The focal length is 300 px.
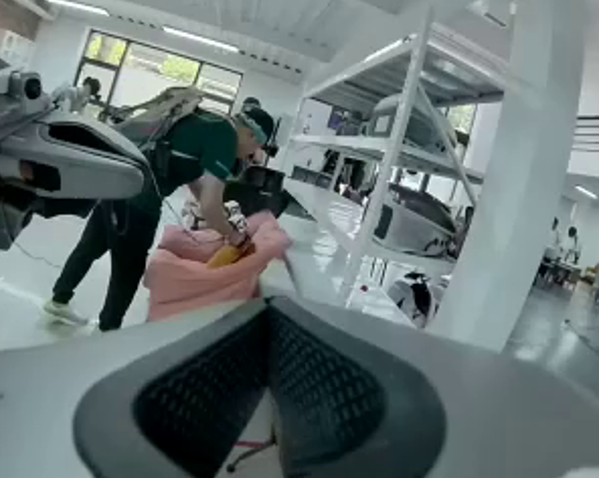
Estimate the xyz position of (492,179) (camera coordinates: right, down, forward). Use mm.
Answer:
(781, -204, 1137)

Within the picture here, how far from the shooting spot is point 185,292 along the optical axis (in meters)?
1.53

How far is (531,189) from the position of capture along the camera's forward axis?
99.8 cm

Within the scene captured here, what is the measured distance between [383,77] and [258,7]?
255.6 centimetres

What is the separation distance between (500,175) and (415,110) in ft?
1.42

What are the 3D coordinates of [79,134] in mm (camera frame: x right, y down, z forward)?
(-186, -80, 213)

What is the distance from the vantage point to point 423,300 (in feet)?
6.51

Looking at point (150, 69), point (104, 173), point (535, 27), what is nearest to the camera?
point (104, 173)

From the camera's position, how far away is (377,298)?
5.988ft

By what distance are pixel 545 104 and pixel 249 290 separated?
1528mm

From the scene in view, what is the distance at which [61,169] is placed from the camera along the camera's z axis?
0.18 m

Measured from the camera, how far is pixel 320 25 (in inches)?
124.19

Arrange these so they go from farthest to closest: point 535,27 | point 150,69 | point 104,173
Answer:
1. point 150,69
2. point 535,27
3. point 104,173

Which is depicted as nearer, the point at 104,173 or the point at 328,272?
the point at 104,173

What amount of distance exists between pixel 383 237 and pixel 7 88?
1297 millimetres

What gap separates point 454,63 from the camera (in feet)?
3.59

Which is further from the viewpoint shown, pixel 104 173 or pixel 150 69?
pixel 150 69

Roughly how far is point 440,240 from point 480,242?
0.20m

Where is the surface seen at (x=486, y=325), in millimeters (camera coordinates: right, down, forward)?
(724, 361, 1154)

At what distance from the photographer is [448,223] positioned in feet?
4.38

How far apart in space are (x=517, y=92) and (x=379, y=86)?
2.921 feet

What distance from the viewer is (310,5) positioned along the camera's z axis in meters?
2.70

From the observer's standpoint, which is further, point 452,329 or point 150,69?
point 150,69
